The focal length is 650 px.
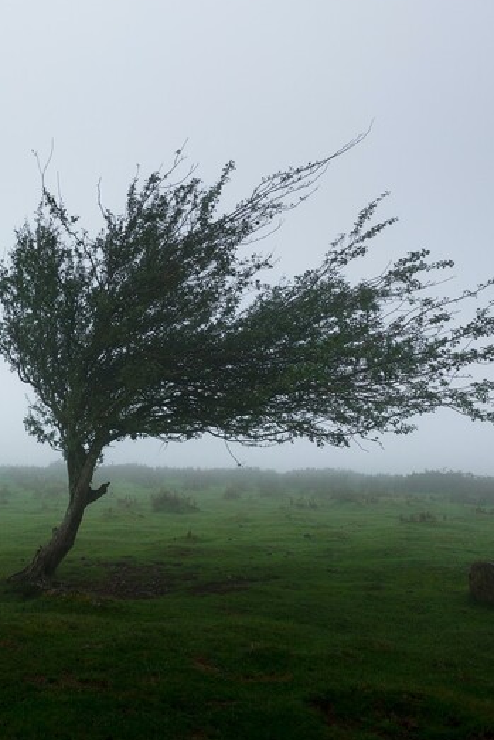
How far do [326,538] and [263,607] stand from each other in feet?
64.3

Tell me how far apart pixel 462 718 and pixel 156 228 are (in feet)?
57.8

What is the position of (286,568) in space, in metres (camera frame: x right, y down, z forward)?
(1.84, 9.18, 30.18)

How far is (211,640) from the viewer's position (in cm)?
1686

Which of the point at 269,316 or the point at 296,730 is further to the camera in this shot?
the point at 269,316

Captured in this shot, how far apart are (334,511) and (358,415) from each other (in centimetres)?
4349

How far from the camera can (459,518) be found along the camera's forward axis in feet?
196

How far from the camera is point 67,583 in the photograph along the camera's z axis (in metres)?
25.4

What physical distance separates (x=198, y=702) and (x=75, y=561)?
19746mm

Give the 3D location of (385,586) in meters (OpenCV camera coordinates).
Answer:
(5.63, 8.78, 26.32)

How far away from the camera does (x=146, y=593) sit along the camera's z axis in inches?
953

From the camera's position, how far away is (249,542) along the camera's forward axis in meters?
38.8

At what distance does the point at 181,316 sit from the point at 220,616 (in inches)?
401

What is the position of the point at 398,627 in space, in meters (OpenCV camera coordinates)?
(4.75, 8.06, 20.34)

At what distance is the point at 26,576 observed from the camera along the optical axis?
81.0 ft

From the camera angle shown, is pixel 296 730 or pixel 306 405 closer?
pixel 296 730

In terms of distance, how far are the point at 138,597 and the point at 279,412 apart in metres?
8.35

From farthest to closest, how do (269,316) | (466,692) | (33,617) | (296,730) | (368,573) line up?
(368,573)
(269,316)
(33,617)
(466,692)
(296,730)

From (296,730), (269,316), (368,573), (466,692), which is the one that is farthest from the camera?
(368,573)

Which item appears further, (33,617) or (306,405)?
(306,405)

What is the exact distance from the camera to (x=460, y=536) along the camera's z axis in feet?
142

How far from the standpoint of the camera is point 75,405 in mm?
23757

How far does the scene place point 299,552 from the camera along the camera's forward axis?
35.1m
